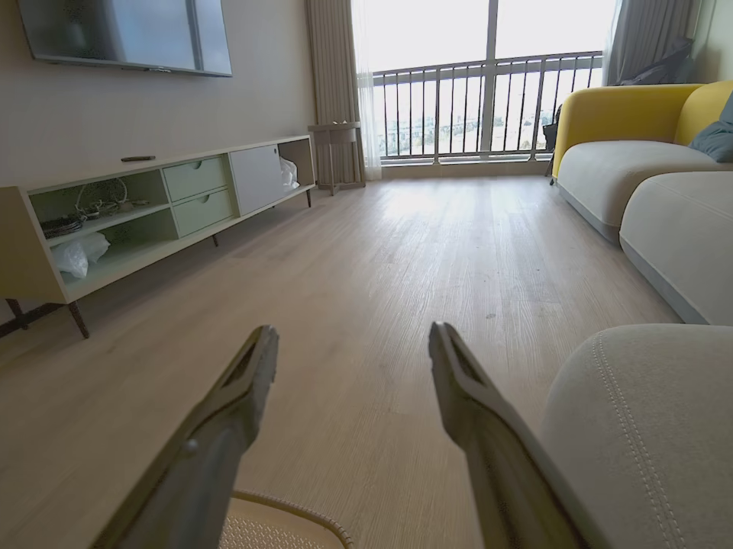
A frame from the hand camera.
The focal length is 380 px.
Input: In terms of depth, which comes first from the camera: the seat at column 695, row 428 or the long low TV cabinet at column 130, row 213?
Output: seat
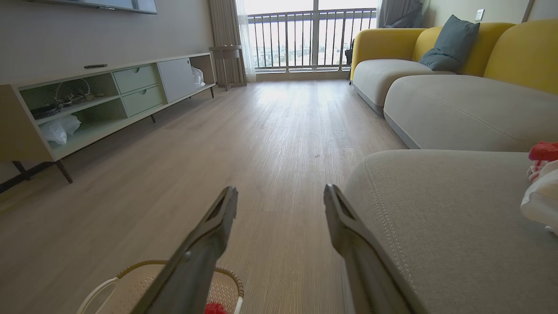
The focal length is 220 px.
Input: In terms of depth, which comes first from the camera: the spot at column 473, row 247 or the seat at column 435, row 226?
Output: spot at column 473, row 247
